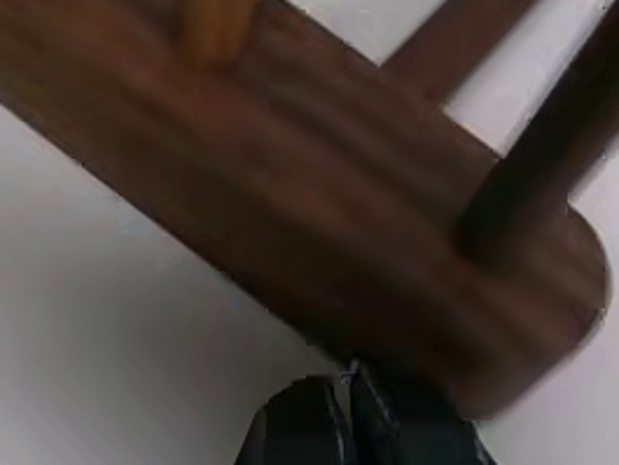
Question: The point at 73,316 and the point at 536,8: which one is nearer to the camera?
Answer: I'd say the point at 73,316.

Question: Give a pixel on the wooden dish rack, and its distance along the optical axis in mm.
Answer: 223,139, 103 mm

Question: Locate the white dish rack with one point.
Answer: I don't see any white dish rack in this image.

